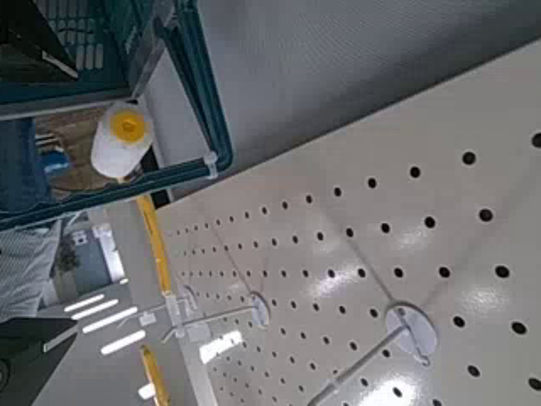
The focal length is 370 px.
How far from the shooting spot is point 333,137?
24.6 cm

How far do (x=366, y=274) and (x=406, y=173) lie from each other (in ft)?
0.257

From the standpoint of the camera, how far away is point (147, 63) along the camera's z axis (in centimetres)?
30.7

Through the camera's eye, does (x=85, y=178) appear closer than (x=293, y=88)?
No

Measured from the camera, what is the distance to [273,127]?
332mm

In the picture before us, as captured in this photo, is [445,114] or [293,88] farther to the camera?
[293,88]

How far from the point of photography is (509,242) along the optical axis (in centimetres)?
17.9

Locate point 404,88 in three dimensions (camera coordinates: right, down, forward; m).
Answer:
(0.082, -0.070, 0.230)

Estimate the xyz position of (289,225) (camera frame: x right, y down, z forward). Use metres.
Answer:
(0.015, 0.019, 0.302)

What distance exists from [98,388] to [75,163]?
8.199 feet

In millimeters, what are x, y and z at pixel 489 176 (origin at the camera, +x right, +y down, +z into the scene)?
(103, -12, 179)

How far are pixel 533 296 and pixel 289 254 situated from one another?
171mm

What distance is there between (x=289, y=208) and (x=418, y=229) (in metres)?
0.108

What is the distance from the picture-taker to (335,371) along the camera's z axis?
0.305 meters

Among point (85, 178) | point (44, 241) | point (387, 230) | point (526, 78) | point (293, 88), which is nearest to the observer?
point (526, 78)

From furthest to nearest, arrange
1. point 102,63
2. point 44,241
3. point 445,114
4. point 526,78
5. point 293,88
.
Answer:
point 44,241
point 102,63
point 293,88
point 445,114
point 526,78

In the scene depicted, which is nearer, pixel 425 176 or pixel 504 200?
pixel 504 200

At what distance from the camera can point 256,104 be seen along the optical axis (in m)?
0.341

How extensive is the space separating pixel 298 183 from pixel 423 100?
0.365 ft

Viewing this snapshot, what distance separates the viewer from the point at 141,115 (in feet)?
0.946

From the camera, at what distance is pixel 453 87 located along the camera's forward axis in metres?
0.182

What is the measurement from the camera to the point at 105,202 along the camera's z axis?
20.6cm

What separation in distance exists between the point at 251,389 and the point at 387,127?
14.25 inches
